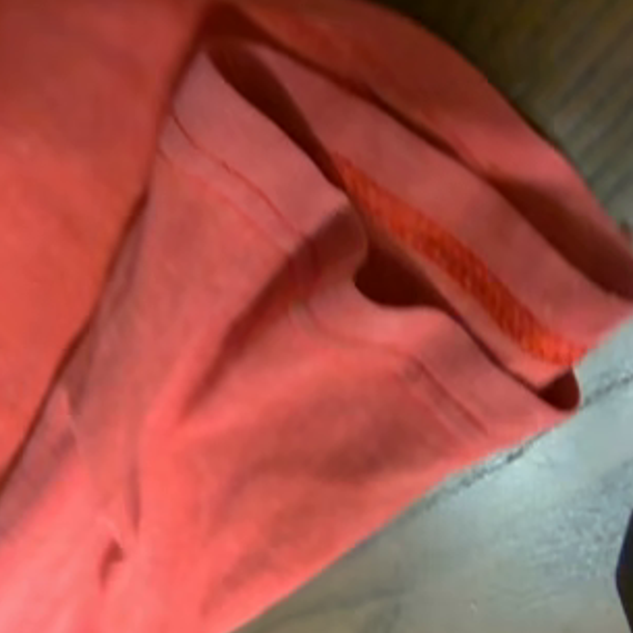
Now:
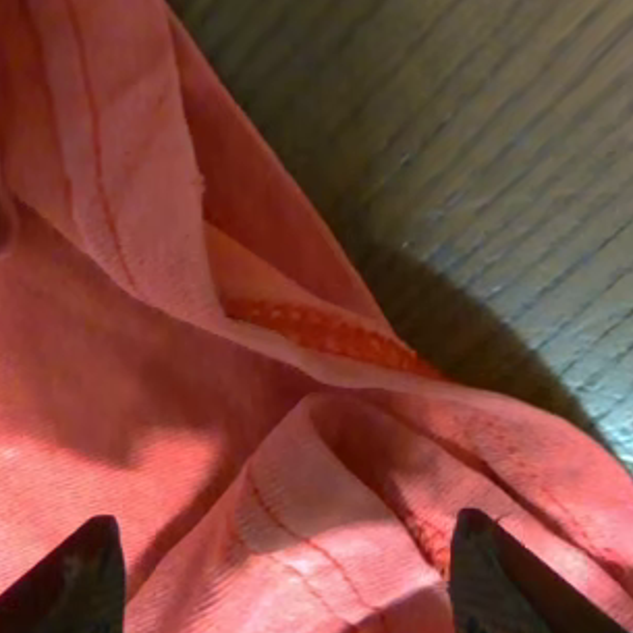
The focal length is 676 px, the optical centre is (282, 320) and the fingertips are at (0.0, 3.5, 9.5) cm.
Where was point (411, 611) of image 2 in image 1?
[334, 245]
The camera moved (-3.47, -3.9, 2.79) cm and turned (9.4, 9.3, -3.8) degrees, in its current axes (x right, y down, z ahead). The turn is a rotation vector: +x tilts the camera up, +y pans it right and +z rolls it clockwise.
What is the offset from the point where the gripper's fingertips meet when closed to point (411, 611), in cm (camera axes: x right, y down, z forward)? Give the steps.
Same point in image 1: (334, 245)
Lens distortion: small
Corrected for the turn = (334, 245) rotated by (-9.4, -9.3, 3.8) degrees = (225, 356)
Shift in y = 356 - 611 = -255 px
Pixels from centre = 356 - 320 = 36 px
Depth = (focal length · move down - pixels from centre · move ahead) / shift = (676 · (-3.9) - 36 · 2.79) / (-255) = (-2636.4 - 100.44) / (-255) = -2736.84 / (-255) = 10.7 cm
Right of the camera = (x - centre x) · depth / focal length = (411 - 282) · 10.7 / 676 = 2.0 cm
Down from the camera = (y - centre y) · depth / focal length = (611 - 320) · 10.7 / 676 = 4.6 cm
Offset = (right, down, depth) - fingertips = (2.0, 4.6, 10.7) - (0.0, 3.5, 9.5) = (2.0, 1.1, 1.2) cm
Between the fingers? maybe
